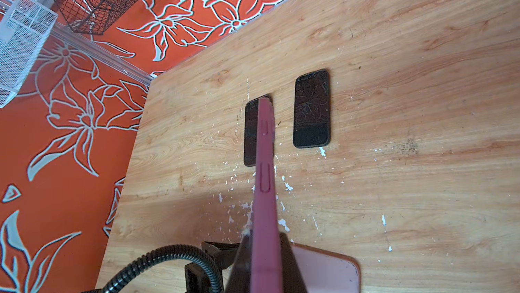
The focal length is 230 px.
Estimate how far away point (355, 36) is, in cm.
47.1
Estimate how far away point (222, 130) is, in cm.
60.5
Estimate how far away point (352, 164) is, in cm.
38.3
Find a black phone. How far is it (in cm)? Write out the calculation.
Pixel: (312, 83)
Endpoints: (311, 72), (311, 147)
Apparent span = 147 - 72 = 75 px
Actual span ≈ 14.9 cm
Distance from the camera = focal length * actual span / apparent span = 230 * 14.9 / 75 = 45.7 cm
